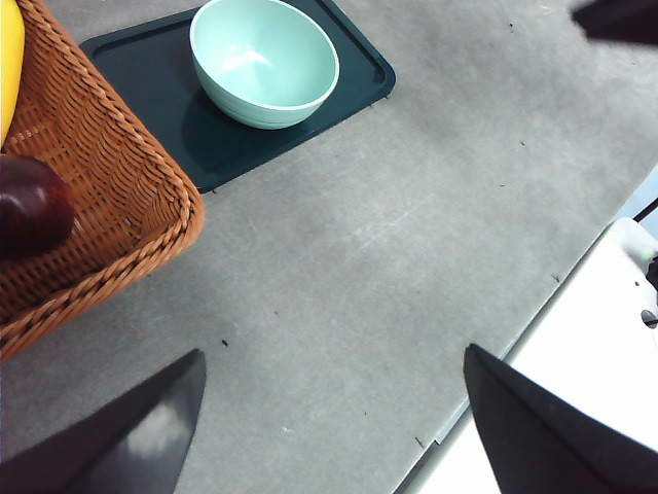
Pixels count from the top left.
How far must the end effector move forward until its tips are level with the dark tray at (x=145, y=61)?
326 millimeters

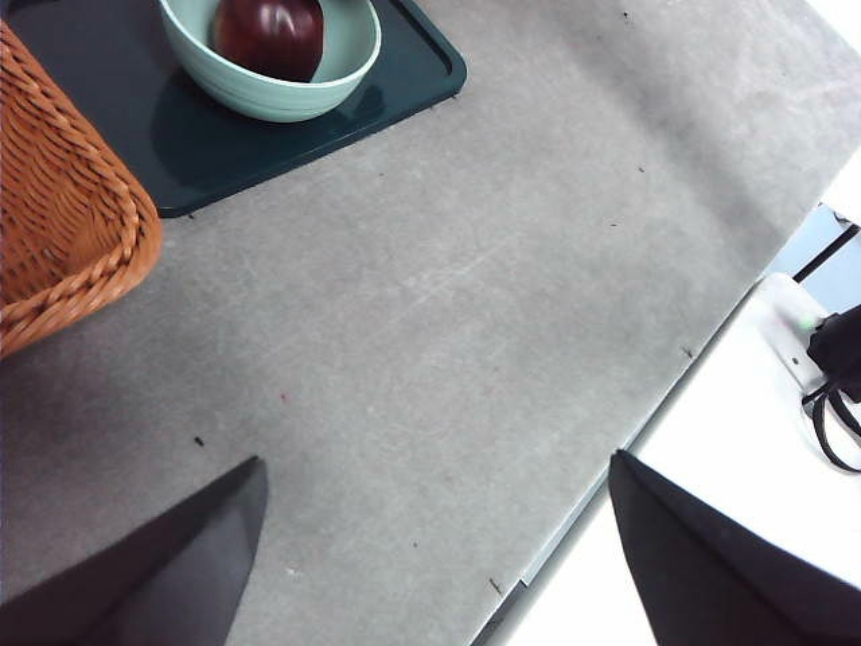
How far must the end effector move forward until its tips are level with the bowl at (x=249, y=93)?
235 millimeters

